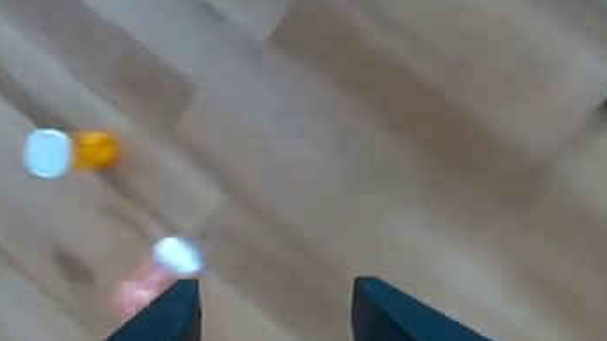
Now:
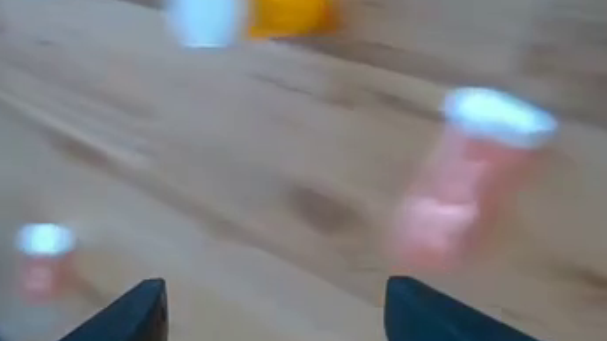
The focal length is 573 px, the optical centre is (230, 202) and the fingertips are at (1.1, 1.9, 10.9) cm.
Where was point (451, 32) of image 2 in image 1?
[171, 202]
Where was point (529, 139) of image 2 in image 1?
[189, 270]
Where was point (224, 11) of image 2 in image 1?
[61, 162]
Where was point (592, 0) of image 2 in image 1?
[232, 218]
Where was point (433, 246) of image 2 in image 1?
[128, 310]
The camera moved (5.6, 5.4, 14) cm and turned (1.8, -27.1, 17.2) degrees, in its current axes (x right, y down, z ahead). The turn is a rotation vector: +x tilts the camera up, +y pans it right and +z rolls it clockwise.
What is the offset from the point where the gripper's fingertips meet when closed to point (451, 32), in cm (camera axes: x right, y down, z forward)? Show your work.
In image 1: (171, 202)
Lens distortion: small
With the camera's turn undone = (171, 202) rotated by (-1.8, 27.1, -17.2) degrees = (454, 196)
Shift in y = 196 - 32 = 164 px
Pixels from centre = 196 - 202 = -6 px
Depth = (focal length * move down - pixels from centre * move ahead) / shift = (573 * 5.4 - (-6) * 14) / 164 = (3094.2 - (-84)) / 164 = 3178.2 / 164 = 19.4 cm
Right of the camera = (x - centre x) * depth / focal length = (451 - 230) * 19.4 / 573 = 7.5 cm
Down from the camera = (y - centre y) * depth / focal length = (32 - 202) * 19.4 / 573 = -5.8 cm
Offset = (right, down, depth) - fingertips = (7.5, -5.8, 19.4) - (1.1, 1.9, 10.9) = (6.4, -7.7, 8.5) cm
Between the fingers? no
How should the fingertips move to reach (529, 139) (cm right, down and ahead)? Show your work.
In image 1: (189, 270)
Lens distortion: small
With the camera's turn undone = (189, 270) rotated by (-1.8, 27.1, -17.2) degrees = (498, 262)
Shift in y = 262 - 139 = 123 px
Pixels from centre = 262 - 202 = 60 px
Depth = (focal length * move down - pixels from centre * move ahead) / shift = (573 * 5.4 - 60 * 14) / 123 = (3094.2 - 840) / 123 = 2254.2 / 123 = 18.3 cm
Right of the camera = (x - centre x) * depth / focal length = (529 - 230) * 18.3 / 573 = 9.5 cm
Down from the camera = (y - centre y) * depth / focal length = (139 - 202) * 18.3 / 573 = -2.0 cm
Offset = (right, down, depth) - fingertips = (9.5, -2.0, 18.3) - (1.1, 1.9, 10.9) = (8.4, -3.9, 7.4) cm
Between the fingers? no
